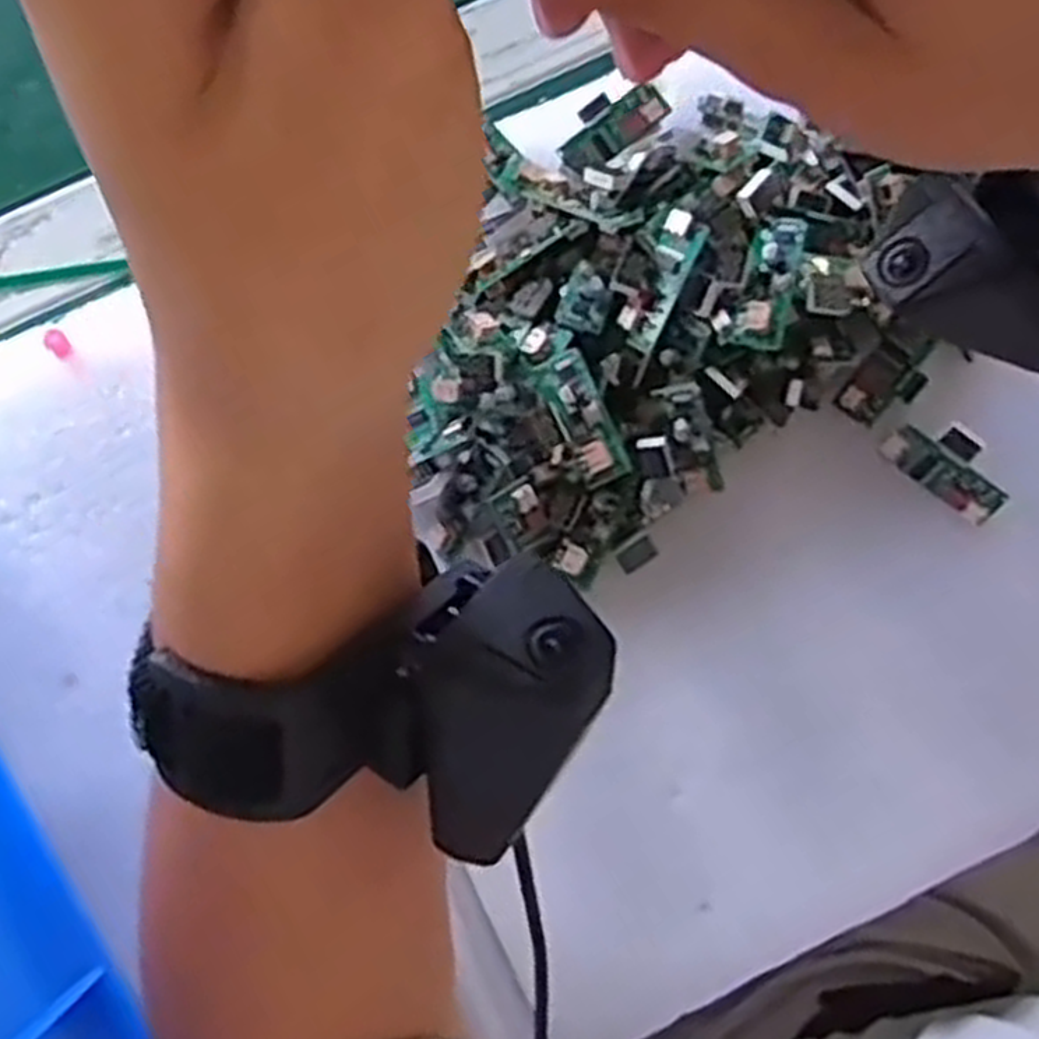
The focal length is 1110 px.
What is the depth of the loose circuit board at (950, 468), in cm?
35.0
